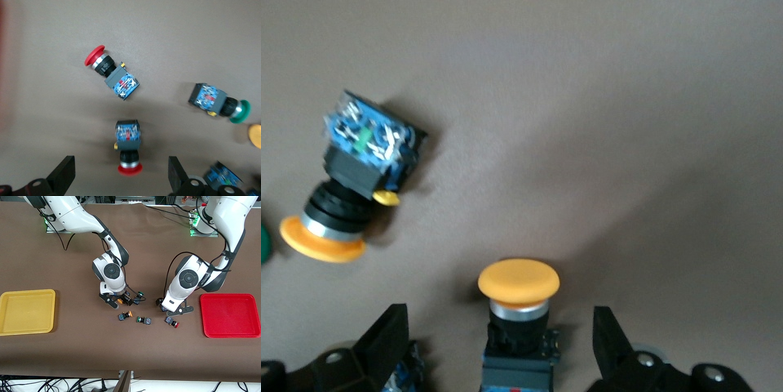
How far apart sideways are the gripper tips and the yellow-capped button @ (517,314), and in what direction? Tell me briefly.
8 millimetres right, approximately.
